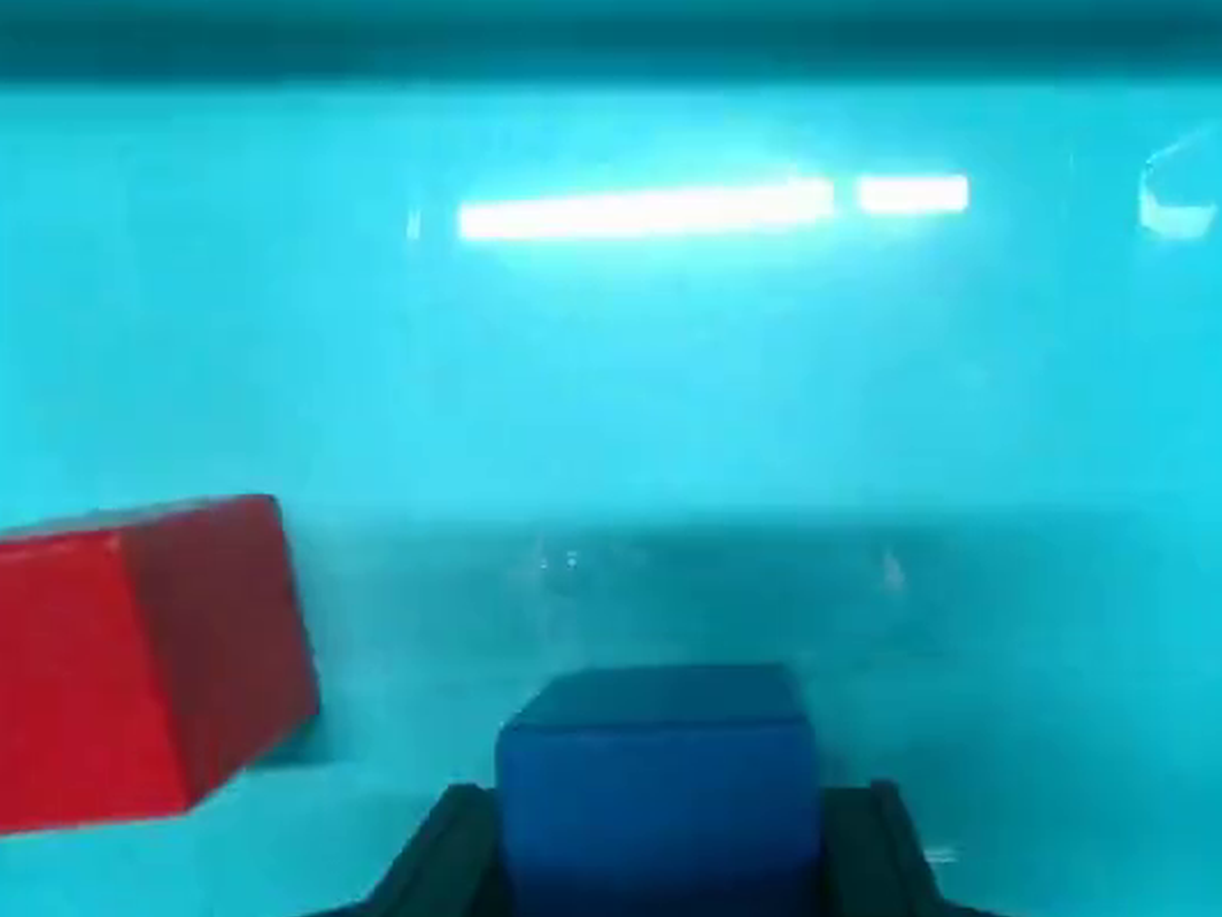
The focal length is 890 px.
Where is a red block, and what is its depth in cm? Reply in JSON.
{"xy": [138, 660], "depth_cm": 13.8}
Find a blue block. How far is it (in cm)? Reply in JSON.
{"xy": [660, 842], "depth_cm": 12.2}
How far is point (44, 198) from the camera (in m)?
0.175
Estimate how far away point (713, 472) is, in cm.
18.4
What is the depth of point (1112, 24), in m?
0.165
